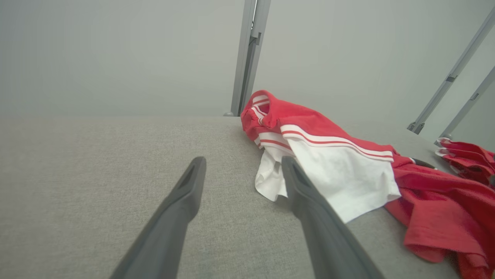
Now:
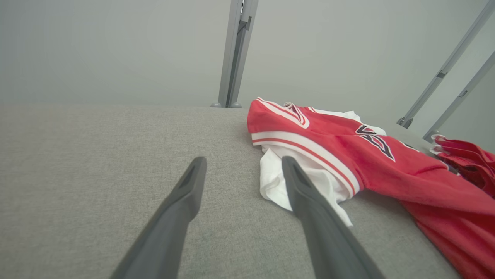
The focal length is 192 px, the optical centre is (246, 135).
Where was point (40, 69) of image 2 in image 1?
[72, 86]
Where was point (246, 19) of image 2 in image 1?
[256, 35]
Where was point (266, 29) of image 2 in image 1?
[274, 43]
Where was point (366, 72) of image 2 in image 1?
[374, 78]
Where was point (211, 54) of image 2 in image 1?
[224, 68]
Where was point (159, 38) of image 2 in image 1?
[177, 55]
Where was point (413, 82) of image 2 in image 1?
[422, 87]
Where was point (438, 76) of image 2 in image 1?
[448, 80]
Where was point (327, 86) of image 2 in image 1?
[335, 93]
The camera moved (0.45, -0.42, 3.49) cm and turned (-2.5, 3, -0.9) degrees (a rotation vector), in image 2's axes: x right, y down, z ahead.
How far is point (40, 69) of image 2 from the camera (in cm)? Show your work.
In image 1: (72, 86)
Lens distortion: too large to triangulate
Depth by eye ~ 44.8 cm
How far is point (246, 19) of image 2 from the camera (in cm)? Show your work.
In image 1: (256, 35)
Lens distortion: small
Corrected for the turn = (256, 35) rotated by (2.5, -3, 0.9) degrees = (248, 24)
Parallax in y = 24 - 19 = 5 px, too small to triangulate
Depth by eye ~ 54.1 cm
